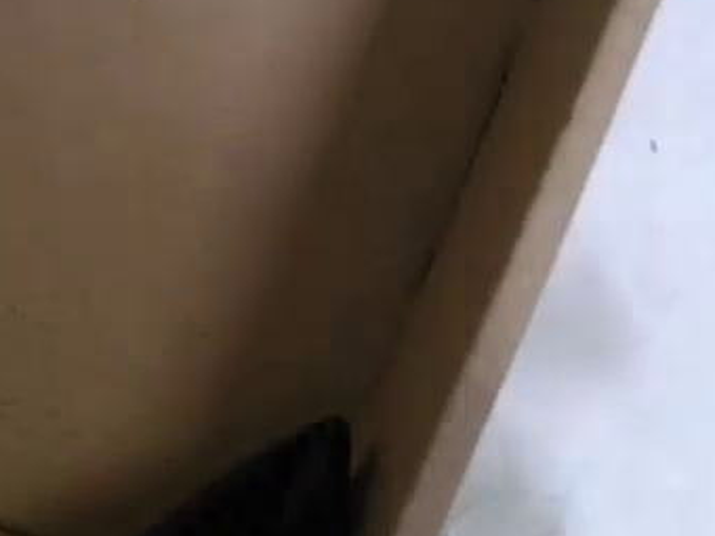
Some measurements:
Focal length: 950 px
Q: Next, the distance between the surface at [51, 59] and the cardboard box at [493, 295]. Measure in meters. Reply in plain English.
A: I get 0.08 m.
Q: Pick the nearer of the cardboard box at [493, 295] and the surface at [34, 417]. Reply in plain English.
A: The cardboard box at [493, 295] is nearer.
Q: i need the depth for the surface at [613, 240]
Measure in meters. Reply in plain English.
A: It's about 0.15 m away.
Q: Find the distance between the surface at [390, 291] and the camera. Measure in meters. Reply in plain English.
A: Looks like 0.15 m.
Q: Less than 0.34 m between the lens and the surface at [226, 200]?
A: Yep.
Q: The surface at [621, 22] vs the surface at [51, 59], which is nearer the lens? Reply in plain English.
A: It looks like the surface at [621, 22] is nearer.
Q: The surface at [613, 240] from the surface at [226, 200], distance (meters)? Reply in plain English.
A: Roughly 0.06 m in a straight line.
